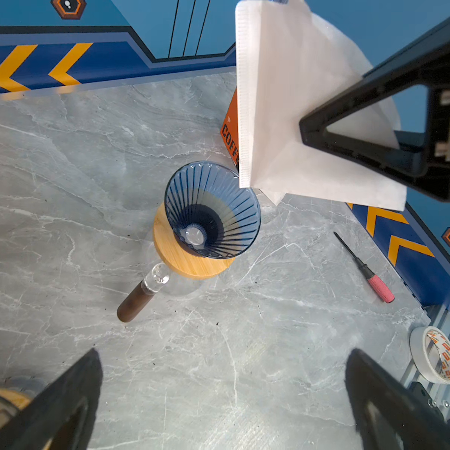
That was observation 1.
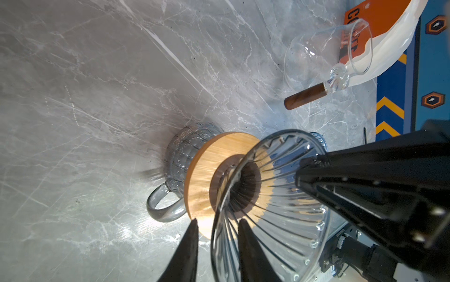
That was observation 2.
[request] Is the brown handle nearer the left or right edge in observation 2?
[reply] right
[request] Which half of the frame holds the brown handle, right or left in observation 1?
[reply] left
